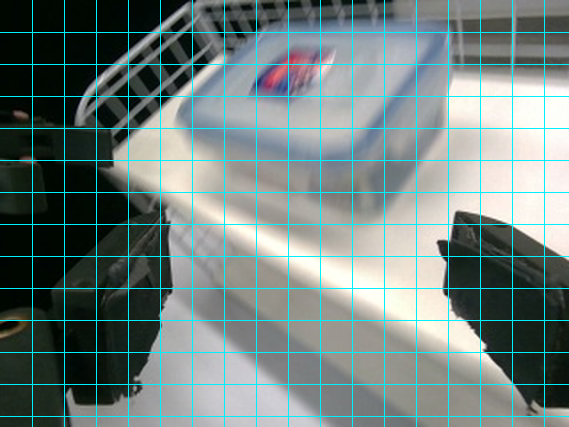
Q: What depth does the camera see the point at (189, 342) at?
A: about 42.4 cm
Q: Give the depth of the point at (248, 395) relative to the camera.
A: about 36.2 cm
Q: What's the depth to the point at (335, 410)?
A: about 32.6 cm
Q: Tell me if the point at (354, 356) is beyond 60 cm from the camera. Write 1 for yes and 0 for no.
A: 0
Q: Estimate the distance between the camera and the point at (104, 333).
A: about 6.6 cm
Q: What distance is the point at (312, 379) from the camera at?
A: about 35.0 cm
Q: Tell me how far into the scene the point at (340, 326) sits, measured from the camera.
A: about 36.7 cm
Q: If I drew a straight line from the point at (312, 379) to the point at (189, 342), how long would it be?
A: about 15.0 cm
